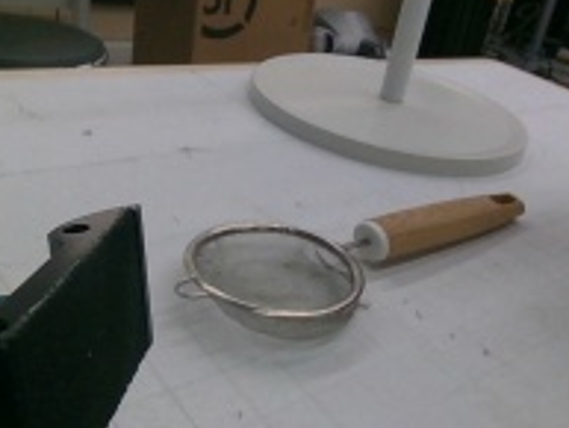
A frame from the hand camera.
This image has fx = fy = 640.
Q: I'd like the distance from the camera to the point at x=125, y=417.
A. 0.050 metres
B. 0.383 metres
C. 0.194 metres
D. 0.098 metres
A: C
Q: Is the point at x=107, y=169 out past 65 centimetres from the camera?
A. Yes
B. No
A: B
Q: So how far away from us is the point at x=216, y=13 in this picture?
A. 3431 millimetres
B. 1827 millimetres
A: B
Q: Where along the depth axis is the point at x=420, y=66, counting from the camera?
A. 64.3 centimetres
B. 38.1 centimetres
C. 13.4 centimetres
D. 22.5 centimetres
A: A
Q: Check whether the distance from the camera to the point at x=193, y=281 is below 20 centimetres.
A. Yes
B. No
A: B
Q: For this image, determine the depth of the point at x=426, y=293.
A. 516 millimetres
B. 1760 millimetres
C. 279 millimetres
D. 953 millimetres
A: C
